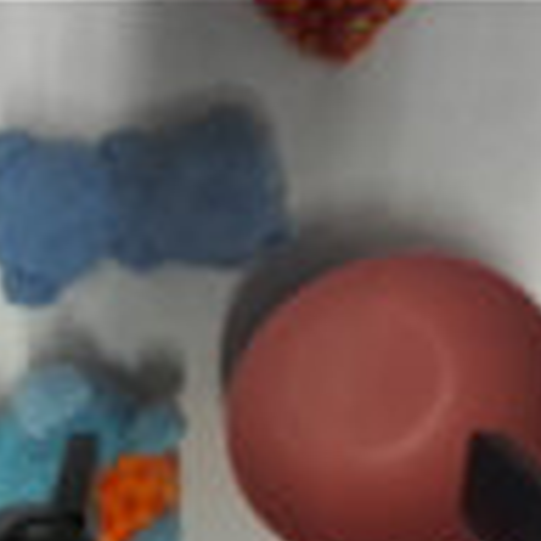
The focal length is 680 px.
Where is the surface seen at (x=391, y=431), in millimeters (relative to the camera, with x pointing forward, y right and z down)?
(423, 73, 99)

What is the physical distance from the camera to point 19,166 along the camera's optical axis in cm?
31.5

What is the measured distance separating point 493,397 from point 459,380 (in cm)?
2.0

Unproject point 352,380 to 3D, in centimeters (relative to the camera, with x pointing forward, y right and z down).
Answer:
(41.5, 4.8, 6.6)

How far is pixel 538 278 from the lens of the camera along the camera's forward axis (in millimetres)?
424

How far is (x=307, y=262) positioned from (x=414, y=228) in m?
0.06

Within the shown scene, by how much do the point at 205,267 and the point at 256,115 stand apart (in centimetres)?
8.9

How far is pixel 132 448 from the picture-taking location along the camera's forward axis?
0.36 metres

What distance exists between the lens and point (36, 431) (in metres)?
0.34

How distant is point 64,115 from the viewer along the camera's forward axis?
0.37 metres

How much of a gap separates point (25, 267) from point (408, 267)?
195 mm

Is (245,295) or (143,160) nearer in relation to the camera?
(143,160)

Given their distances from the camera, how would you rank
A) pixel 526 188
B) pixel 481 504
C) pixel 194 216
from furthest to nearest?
pixel 526 188
pixel 194 216
pixel 481 504

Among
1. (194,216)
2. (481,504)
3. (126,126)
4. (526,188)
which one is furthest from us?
(526,188)

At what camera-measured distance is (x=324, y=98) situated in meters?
0.39

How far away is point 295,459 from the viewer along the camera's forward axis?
40.8cm

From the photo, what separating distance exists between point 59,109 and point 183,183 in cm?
9.1

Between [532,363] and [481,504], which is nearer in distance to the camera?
[481,504]

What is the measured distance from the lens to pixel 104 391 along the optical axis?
0.37 metres

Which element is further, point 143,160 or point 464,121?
point 464,121

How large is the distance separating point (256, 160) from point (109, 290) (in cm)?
11.6

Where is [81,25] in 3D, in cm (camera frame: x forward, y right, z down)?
(36.5, -10.0, -12.8)

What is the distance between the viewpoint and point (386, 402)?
0.42m
